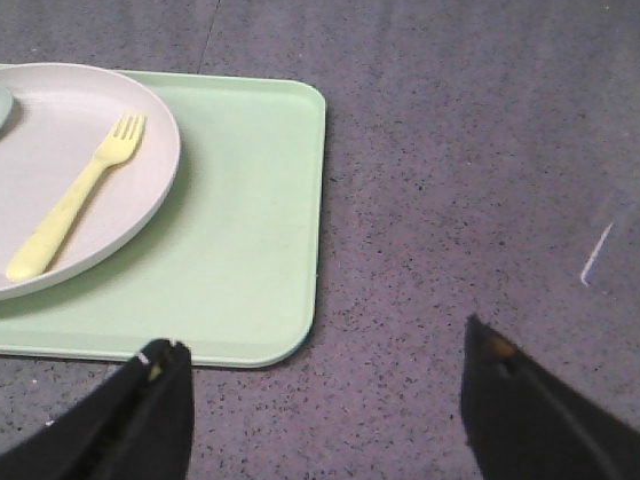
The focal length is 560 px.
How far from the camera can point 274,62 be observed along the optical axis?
51.5 cm

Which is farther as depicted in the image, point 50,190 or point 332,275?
point 50,190

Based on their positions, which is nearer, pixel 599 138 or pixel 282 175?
pixel 282 175

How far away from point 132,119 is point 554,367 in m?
0.345

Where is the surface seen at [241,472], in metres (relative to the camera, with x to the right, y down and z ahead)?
(-0.038, 0.112, 0.278)

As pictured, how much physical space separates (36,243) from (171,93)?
18.3cm

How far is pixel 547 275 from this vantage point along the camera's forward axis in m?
0.363

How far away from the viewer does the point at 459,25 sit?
1.864 ft

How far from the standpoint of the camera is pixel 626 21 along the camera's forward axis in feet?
1.913

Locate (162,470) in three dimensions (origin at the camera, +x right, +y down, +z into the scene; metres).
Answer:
(-0.027, 0.040, 0.099)

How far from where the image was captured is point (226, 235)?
1.223 feet

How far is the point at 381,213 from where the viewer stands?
394 millimetres

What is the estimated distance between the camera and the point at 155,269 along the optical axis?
35.3 centimetres

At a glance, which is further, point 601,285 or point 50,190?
point 50,190

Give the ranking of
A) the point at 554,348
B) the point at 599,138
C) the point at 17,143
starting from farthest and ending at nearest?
the point at 599,138 > the point at 17,143 > the point at 554,348

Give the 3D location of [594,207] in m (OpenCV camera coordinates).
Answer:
(0.194, -0.023, 0.403)

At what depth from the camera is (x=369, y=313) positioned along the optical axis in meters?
0.339

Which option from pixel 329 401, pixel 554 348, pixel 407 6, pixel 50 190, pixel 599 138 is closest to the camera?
pixel 329 401

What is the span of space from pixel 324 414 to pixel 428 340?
75 millimetres

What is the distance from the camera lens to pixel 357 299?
0.345 m

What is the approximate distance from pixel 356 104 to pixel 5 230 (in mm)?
282
